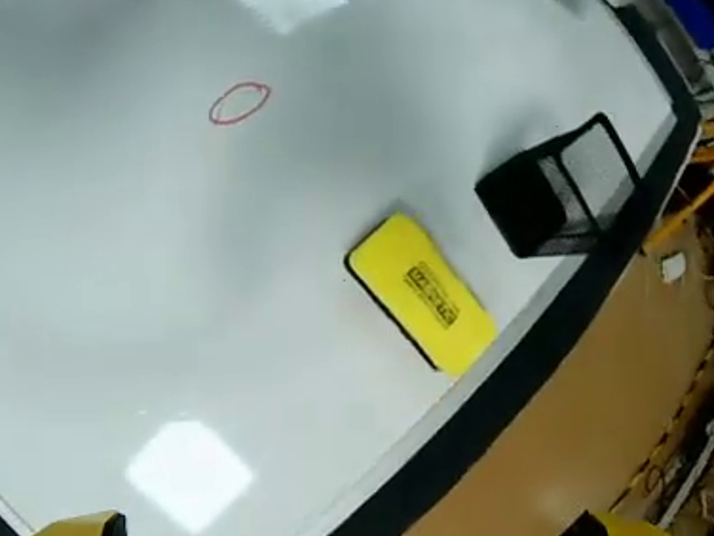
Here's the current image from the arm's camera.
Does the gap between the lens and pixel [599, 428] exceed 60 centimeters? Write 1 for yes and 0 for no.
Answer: 1
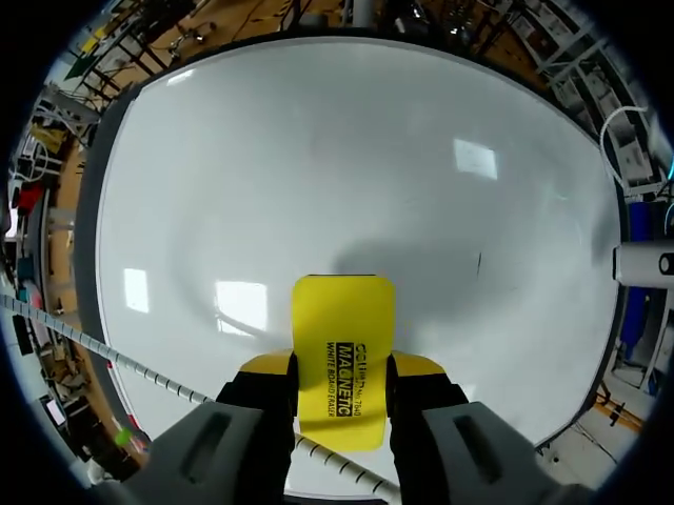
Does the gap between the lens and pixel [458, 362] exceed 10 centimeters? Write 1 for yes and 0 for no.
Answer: 1
